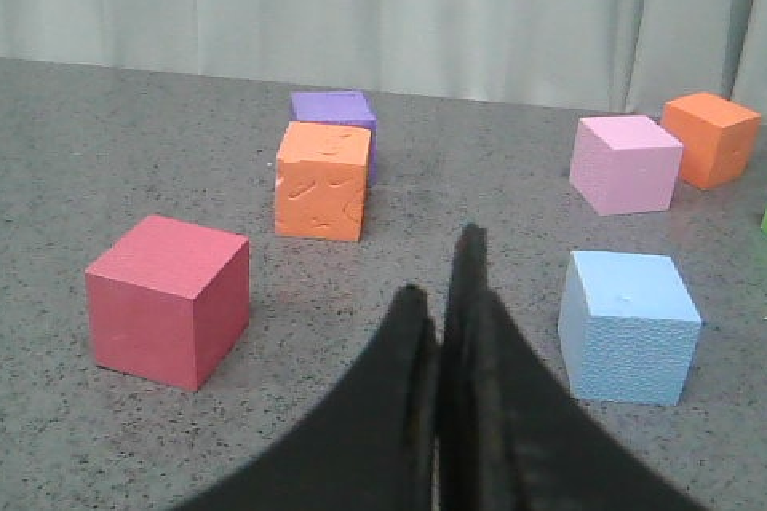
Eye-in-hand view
required jaw opening for the red cube at pixel <168, 293> = 91 millimeters
